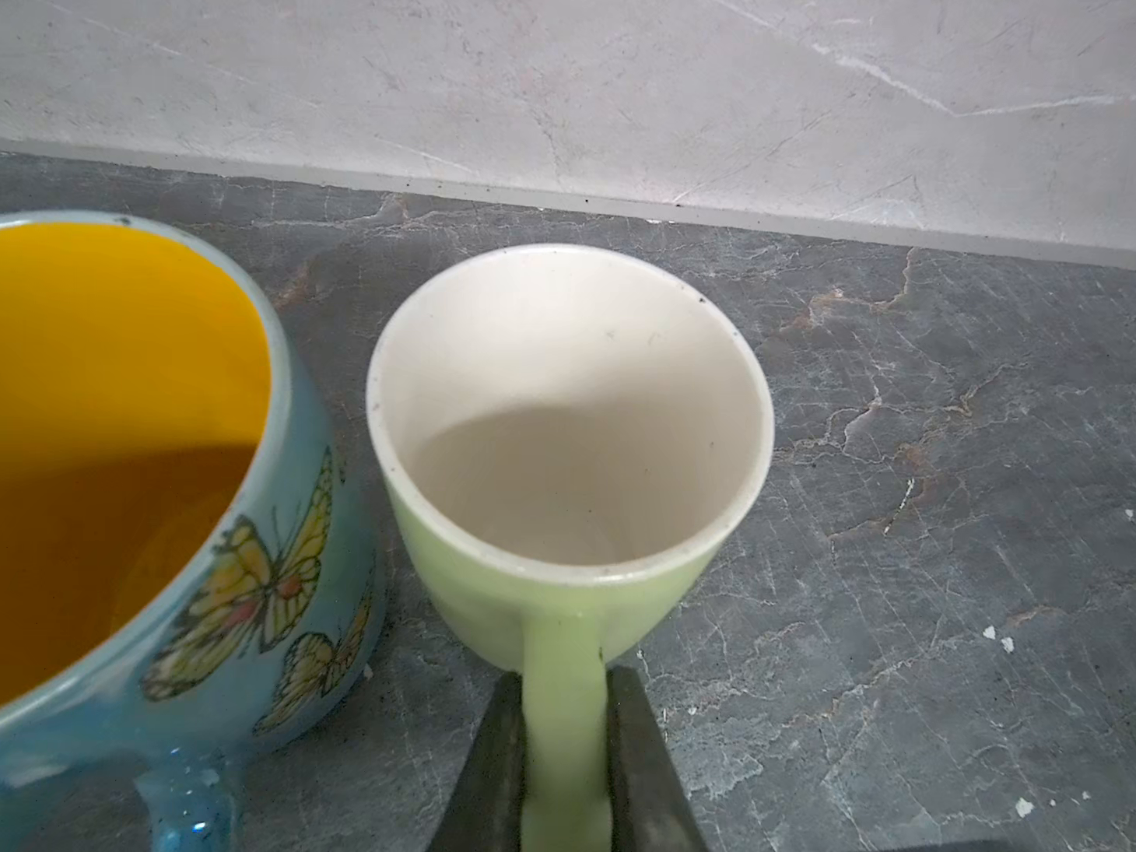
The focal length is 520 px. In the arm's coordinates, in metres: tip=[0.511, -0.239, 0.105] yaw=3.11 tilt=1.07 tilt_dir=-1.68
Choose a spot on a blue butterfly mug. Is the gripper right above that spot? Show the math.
Blue butterfly mug: pixel (65, 486)
Going straight down, the gripper lands at: (566, 712)
Gap right in the image ≈ -0.122 m
Gap up in the image ≈ 0.048 m
Image right, in the arm's axes = (cos(yaw), sin(yaw)) = (cos(3.11), sin(3.11)) = (-1.000, 0.032)
Image up, in the arm's axes = (-sin(yaw), cos(yaw)) = (-0.032, -1.000)
Move = gap right · image right + gap up · image up = -0.122 · (-1.000, 0.032) + 0.048 · (-0.032, -1.000) = (0.120, -0.052) m
Target = tip + move = (0.511, -0.239) + (0.120, -0.052) = (0.631, -0.291) m
Length of the move = √(0.120² + (-0.052)²) = 0.131 m
Lined up (within 0.02 m)? 0.131 ≥ 0.02, so no
